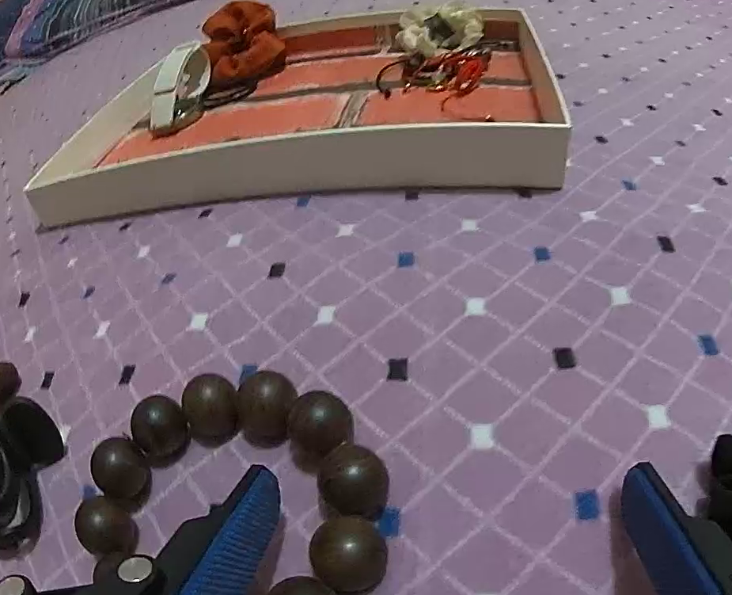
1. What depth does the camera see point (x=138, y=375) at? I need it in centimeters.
17.3 cm
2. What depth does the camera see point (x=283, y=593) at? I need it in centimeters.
9.9 cm
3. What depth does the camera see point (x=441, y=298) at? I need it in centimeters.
17.3 cm
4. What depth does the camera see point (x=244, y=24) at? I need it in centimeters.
38.0 cm
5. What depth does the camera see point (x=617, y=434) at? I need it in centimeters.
12.2 cm
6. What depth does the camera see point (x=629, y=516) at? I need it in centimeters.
9.6 cm
